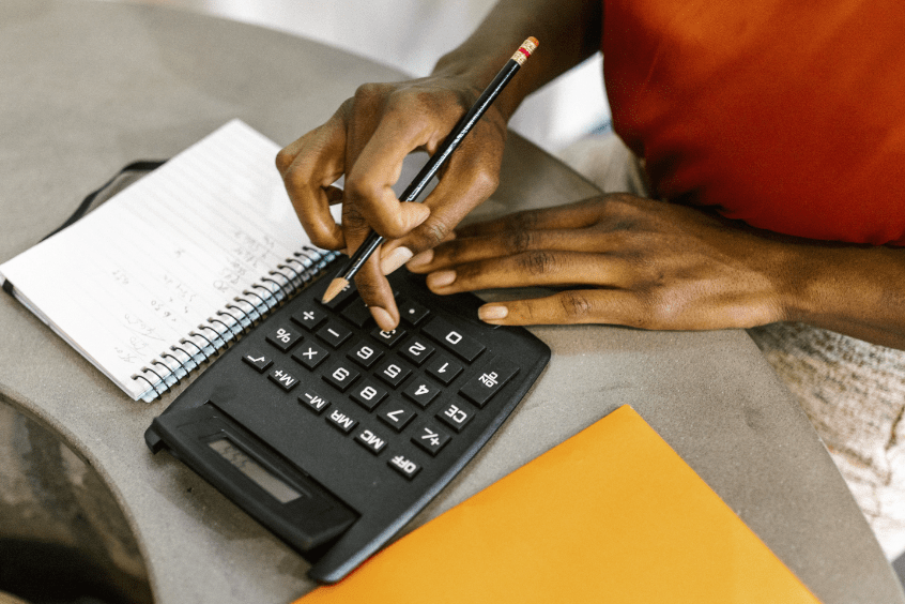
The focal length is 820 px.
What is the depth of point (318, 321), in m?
0.39
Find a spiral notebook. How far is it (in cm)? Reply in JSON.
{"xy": [171, 262], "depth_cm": 42.2}
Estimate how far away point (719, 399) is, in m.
0.39
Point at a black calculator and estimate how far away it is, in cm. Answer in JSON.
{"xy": [350, 414], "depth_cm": 35.8}
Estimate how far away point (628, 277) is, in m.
0.42
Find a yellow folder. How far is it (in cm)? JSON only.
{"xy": [568, 569], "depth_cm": 33.1}
